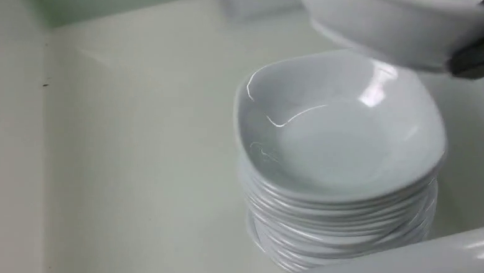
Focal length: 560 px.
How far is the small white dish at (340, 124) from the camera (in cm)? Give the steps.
True size: about 12.6 cm
Edge pixels: (238, 144), (438, 110)
Size in pixels = sqrt((438 - 238)^2 + (144 - 110)^2) = 203 px
Depth = focal length * true size / size in pixels = 560 * 12.6 / 203 = 34.8 cm
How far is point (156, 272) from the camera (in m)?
0.455
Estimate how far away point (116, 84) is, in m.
0.600
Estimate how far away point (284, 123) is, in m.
0.378
